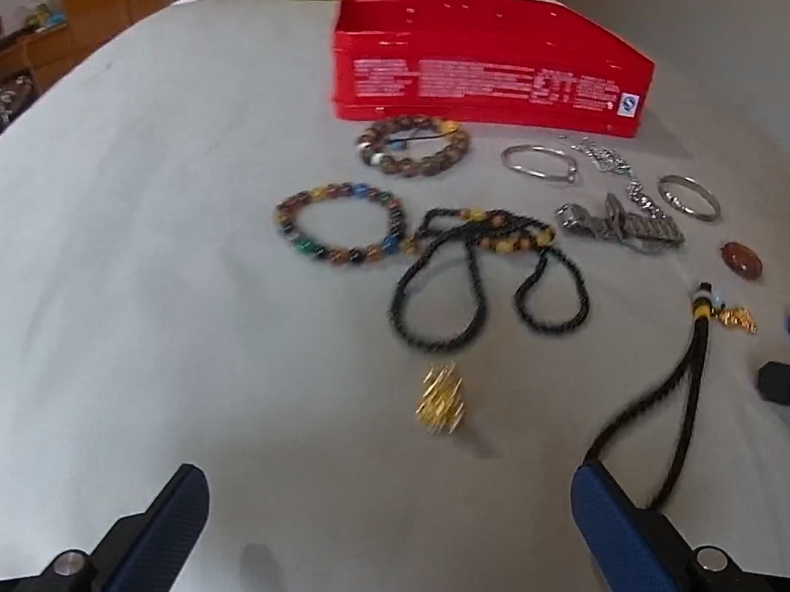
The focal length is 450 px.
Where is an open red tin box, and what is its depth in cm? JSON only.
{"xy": [488, 62], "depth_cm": 26.7}
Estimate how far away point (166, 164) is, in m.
0.261
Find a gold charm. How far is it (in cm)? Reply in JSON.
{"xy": [738, 320], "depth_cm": 18.4}
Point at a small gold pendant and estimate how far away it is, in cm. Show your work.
Location: (441, 402)
Endpoints: (419, 399), (464, 399)
Span in the image = 464 - 419 = 45 px
Real span ~ 1.5 cm
Distance from the camera = focal length * real span / span in the image = 450 * 1.5 / 45 = 15.0 cm
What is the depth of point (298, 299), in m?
0.185
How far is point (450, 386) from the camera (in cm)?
15.4
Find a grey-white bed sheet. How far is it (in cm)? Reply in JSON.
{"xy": [132, 277], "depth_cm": 19.3}
